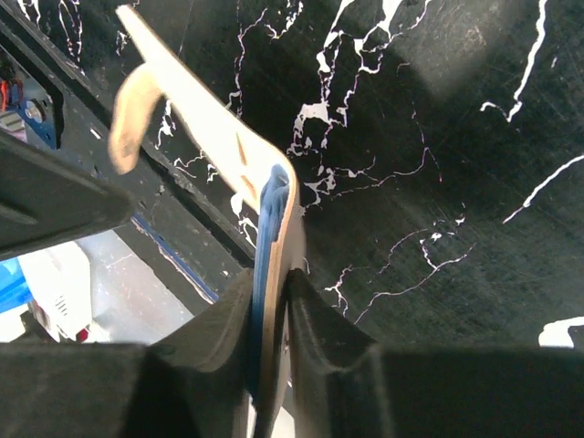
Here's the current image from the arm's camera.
What is the distance between the camera and the spot at pixel <522, 146>?
0.131m from the camera.
Does the spot at pixel <321, 174> appear closer to the camera than the spot at pixel <509, 164> in this picture? Yes or no?
no
Looking at this photo, what's the depth of the spot at pixel <24, 269>?
0.551m.
Can you tell how far the spot at pixel <145, 155> is from the camera?
About 0.281m.
What's the straight distance from the spot at pixel <24, 269> over to the spot at pixel <402, 301>?
Looks like 0.566m.
What's the depth of the spot at pixel <402, 301> in this frame?
The depth is 0.201m.
Depth estimate for the spot at pixel <422, 226>, please.
The depth is 0.171m.
How far off is the spot at pixel <422, 226> from the spot at pixel <321, 174>?
About 0.051m apart.
